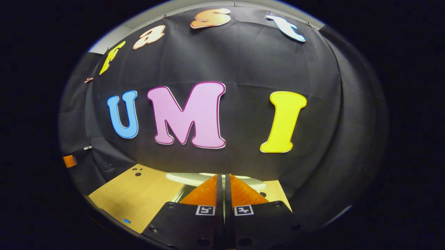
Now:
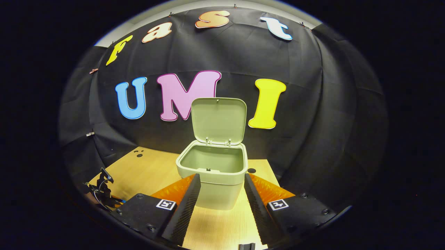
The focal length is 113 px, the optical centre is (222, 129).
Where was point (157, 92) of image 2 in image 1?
[149, 110]
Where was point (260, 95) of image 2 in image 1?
[276, 114]
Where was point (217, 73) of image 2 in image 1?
[219, 85]
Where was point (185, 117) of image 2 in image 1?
[182, 141]
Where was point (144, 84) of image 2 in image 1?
[134, 99]
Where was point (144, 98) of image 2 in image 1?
[135, 115]
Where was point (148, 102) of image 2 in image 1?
[140, 121]
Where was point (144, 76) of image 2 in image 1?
[134, 90]
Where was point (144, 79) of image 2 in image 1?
[134, 93]
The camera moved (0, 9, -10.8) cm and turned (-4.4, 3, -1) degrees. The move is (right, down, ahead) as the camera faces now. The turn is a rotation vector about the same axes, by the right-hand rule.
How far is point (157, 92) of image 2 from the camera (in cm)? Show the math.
In image 1: (149, 110)
Lens distortion: too large to triangulate
Depth ~ 51.7 cm
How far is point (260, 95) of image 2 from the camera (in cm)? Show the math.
In image 1: (276, 114)
Lens distortion: too large to triangulate
Depth ~ 49.5 cm
